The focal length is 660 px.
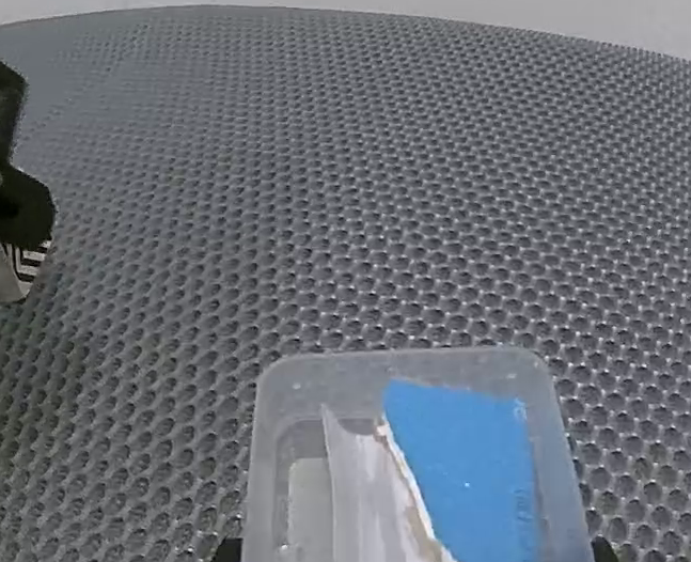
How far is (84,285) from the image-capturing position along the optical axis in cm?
24.3

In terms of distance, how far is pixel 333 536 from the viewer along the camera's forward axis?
10.5 cm

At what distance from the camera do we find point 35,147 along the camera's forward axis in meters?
0.339

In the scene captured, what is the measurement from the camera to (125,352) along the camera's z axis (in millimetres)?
212
